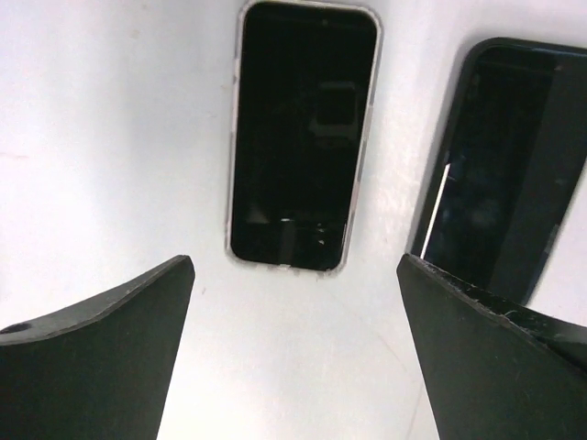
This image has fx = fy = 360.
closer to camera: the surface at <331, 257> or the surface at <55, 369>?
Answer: the surface at <55, 369>
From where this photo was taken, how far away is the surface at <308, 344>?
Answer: approximately 25.3 centimeters
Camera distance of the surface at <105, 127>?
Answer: approximately 22.3 centimeters
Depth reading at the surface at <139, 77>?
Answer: approximately 21.4 centimeters
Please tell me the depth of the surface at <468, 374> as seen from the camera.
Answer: approximately 9.0 centimeters
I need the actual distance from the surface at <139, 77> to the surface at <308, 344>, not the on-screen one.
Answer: approximately 20.2 centimeters
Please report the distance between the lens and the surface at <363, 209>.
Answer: approximately 22.4 centimeters
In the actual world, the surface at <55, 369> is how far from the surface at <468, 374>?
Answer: approximately 9.2 centimeters
